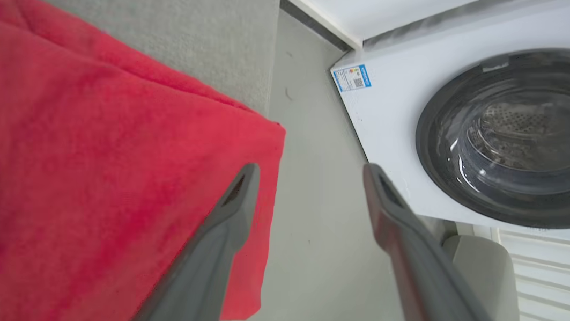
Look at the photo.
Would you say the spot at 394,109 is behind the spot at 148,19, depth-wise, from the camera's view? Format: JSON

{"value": true}

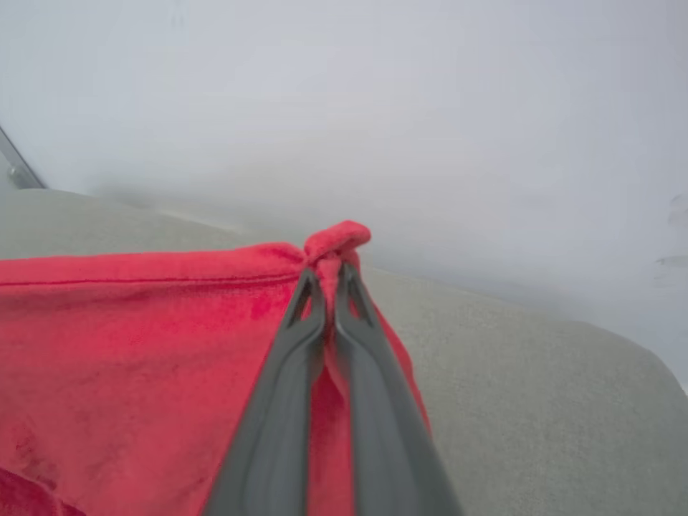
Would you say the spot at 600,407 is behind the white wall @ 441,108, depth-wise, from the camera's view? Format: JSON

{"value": false}

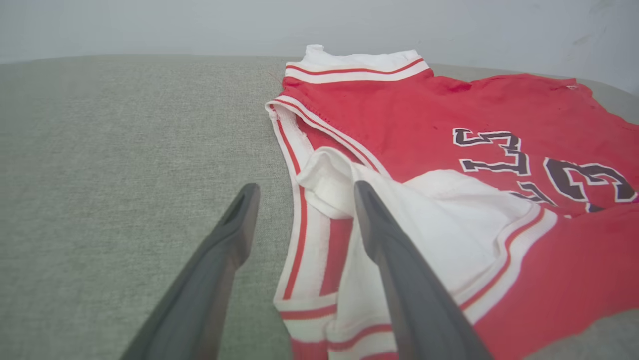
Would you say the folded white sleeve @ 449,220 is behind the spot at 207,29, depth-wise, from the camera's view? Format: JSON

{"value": false}

